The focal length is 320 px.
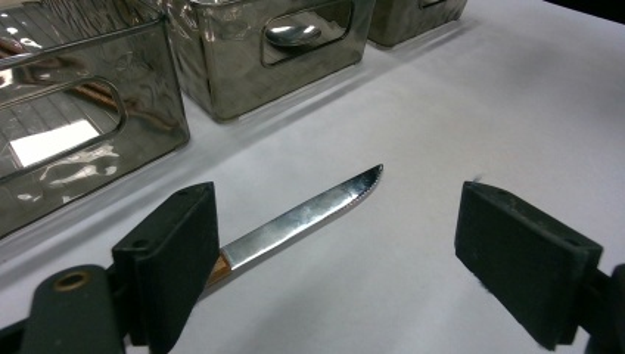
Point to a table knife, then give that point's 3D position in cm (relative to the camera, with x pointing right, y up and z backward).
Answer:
(302, 217), at (-0.5, -2.1, -16.9)

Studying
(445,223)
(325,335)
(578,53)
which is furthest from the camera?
(578,53)

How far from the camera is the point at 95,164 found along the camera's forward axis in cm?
15.8

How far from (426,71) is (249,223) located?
216 mm

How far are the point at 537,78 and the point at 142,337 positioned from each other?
0.360 m

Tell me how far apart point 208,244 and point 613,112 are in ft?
1.135

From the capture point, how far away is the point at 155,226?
0.072m

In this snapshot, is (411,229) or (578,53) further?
(578,53)

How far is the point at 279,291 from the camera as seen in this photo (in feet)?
0.474

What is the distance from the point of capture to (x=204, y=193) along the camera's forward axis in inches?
3.49

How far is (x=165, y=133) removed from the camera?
18.1cm

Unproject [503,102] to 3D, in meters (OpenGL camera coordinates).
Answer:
(0.159, 0.063, -0.265)

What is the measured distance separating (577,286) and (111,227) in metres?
0.179

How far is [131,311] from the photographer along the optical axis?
63 millimetres

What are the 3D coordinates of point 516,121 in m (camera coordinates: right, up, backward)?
(0.160, 0.044, -0.249)

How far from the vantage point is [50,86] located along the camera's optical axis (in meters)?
0.124

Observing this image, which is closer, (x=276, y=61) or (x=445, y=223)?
(x=445, y=223)

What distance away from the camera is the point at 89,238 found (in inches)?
6.01
